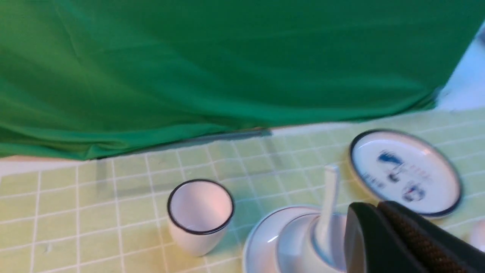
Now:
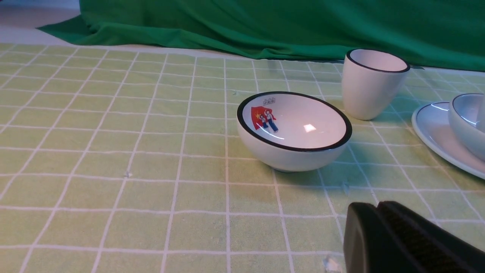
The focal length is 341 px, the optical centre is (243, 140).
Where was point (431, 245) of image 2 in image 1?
on the gripper
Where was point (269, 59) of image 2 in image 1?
[99, 159]
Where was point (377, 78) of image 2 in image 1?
[197, 242]
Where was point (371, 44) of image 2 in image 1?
[215, 122]
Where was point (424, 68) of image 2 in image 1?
[272, 135]
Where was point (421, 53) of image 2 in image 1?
[266, 122]
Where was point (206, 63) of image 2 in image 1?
[13, 189]
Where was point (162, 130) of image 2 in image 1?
out of view
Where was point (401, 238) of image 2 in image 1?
on the gripper
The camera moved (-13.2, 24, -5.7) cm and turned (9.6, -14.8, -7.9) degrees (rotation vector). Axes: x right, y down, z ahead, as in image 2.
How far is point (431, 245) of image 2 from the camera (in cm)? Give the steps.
Same point in image 1: it moves with the camera, so can't triangulate
Estimated depth ~ 9.0 cm
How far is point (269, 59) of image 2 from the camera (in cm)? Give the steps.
Same point in image 1: (99, 159)
Lens distortion: small
Without the rotation = (99, 159) rotated by (-9.6, 14.8, 7.9) degrees = (188, 201)
Disparity in y = 201 - 59 = 142 px
Pixels from centre = 201 - 140 = 61 px
Depth = (focal length * move down - pixels from centre * move ahead) / disparity = (341 * 24 - 61 * (-5.7)) / 142 = (8184 - (-347.7)) / 142 = 8531.7 / 142 = 60.1 cm
